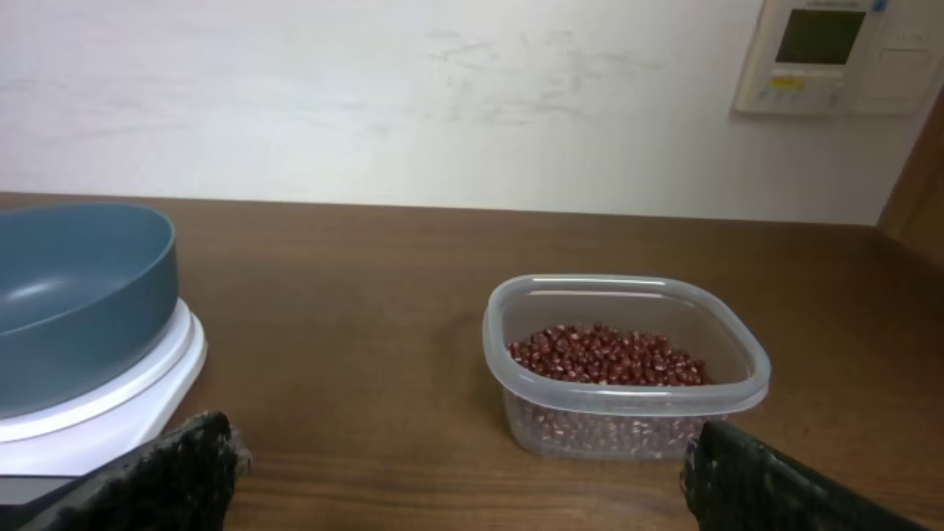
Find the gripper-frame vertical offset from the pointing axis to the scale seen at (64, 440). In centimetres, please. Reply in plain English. For the arm to point straight at the scale seen at (64, 440), its up/down shift in the gripper's own frame is 12.7 centimeters down.
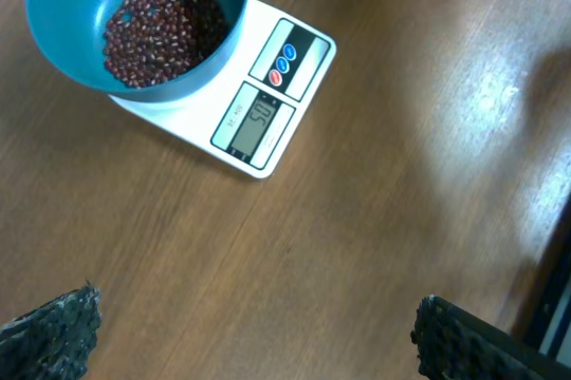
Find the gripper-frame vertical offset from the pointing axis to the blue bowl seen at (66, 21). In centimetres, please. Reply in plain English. For the arm to point straight at the blue bowl seen at (66, 21), its up/down shift in the gripper's own frame is 7.4 centimeters up.
